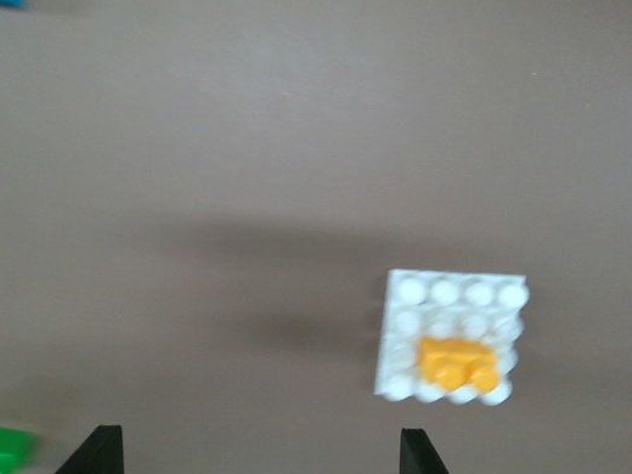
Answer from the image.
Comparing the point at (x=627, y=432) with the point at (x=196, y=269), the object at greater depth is the point at (x=627, y=432).
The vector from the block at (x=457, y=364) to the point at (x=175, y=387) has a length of 26.9 cm.
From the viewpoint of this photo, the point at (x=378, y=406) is 47.6 cm away.
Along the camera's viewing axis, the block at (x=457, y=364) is 41.8 cm out.
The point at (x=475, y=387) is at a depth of 41.6 cm.
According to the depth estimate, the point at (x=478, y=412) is 48.7 cm from the camera.
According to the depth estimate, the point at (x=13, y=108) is 39.4 cm from the camera.
